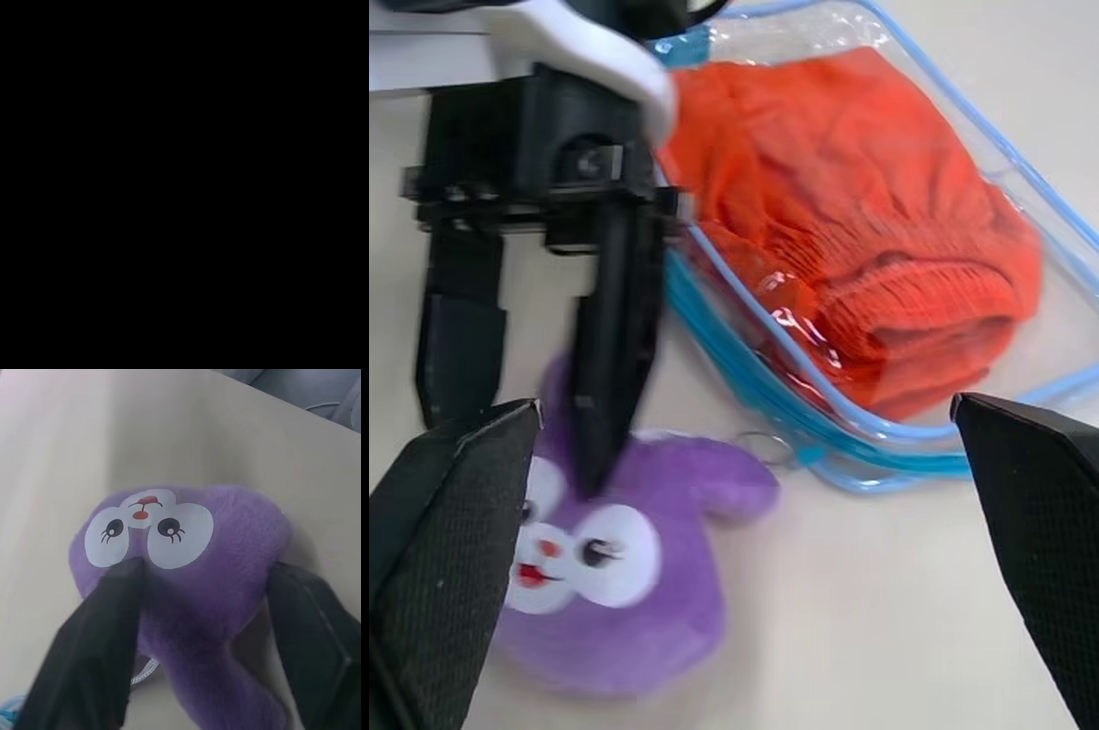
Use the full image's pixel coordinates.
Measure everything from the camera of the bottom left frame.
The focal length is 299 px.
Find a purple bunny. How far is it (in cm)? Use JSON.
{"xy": [185, 586], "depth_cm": 9.7}
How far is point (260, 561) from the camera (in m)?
0.098
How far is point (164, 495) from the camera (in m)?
0.125
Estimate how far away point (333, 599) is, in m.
0.071
